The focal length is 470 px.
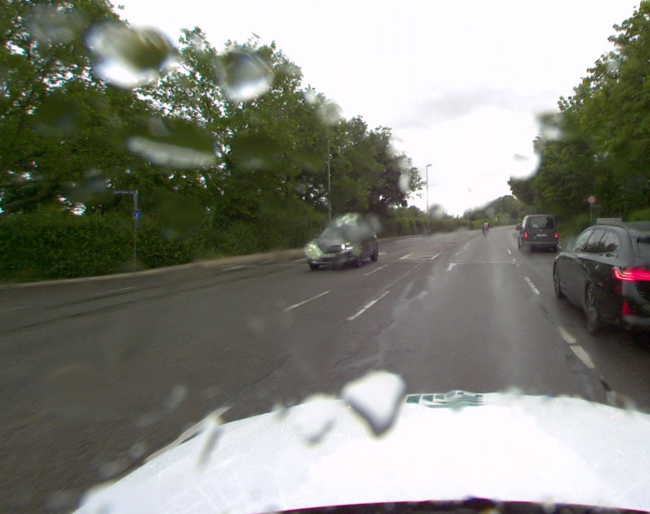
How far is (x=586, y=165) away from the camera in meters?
31.0

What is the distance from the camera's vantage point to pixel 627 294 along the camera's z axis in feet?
14.7

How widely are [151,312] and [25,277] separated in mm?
14555

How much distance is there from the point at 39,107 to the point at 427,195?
51.7 meters

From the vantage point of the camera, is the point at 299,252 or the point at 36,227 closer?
the point at 36,227

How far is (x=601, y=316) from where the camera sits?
4.57m

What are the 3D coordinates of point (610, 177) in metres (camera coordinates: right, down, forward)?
(21.00, -5.73, 30.49)

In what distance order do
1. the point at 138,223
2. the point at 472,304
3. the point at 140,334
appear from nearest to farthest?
the point at 140,334 → the point at 472,304 → the point at 138,223

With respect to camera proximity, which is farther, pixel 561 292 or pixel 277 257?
pixel 277 257

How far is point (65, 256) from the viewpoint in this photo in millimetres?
21448

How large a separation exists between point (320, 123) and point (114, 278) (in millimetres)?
14460

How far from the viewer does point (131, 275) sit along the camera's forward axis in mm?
20514

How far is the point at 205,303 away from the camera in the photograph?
34.2ft

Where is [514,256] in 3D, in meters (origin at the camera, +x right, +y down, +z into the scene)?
(7.92, 0.04, 18.47)

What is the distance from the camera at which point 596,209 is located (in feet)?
110

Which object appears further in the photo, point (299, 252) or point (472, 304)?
point (299, 252)

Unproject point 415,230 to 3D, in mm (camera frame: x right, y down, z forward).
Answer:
(12875, -3614, 64170)

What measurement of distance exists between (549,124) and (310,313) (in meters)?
40.1

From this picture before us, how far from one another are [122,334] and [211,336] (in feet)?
4.70

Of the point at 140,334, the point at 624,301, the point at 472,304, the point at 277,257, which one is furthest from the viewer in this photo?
the point at 277,257

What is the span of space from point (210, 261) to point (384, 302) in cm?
1519

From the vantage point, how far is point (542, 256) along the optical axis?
18.1m

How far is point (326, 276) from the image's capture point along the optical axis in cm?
1435
